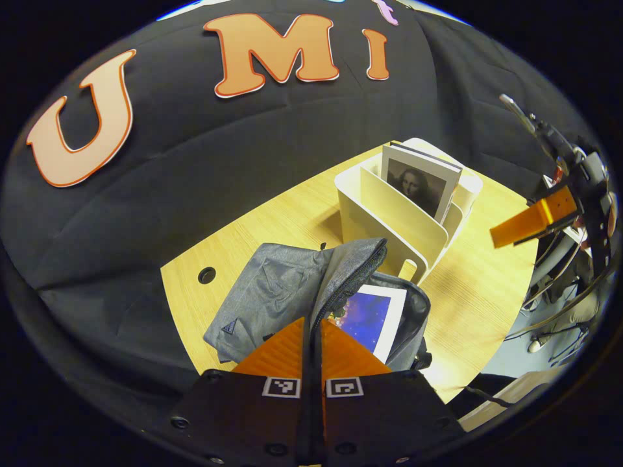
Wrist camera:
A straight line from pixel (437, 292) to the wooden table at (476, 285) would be 11.8 cm long.
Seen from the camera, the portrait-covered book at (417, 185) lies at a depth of 37.7 cm.
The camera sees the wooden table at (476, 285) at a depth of 37.2 cm.
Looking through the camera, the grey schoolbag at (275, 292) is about 41.5 cm away.
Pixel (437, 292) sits 39.4 cm from the camera.
